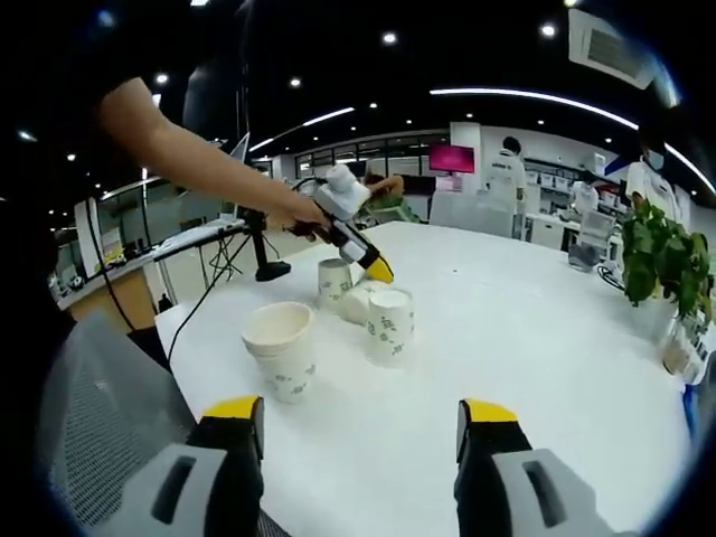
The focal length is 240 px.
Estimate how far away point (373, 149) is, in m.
5.013
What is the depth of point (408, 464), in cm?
16.4
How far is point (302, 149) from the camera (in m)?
5.088
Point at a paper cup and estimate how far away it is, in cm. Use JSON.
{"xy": [392, 316], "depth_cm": 26.5}
